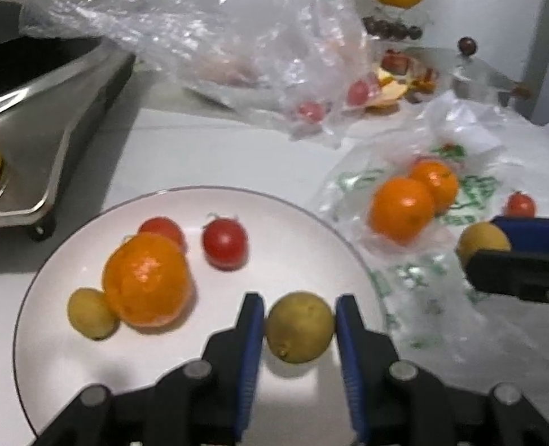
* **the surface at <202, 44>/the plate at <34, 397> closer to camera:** The plate at <34, 397>.
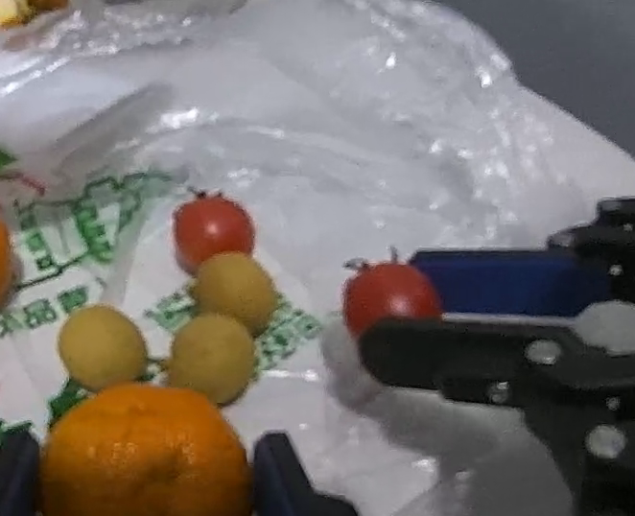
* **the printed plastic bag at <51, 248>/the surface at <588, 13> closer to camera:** The printed plastic bag at <51, 248>.
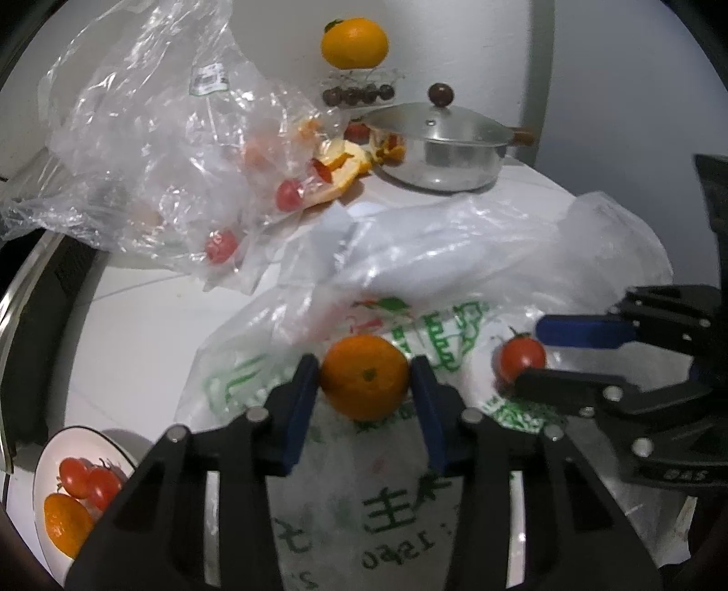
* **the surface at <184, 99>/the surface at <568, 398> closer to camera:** The surface at <568, 398>.
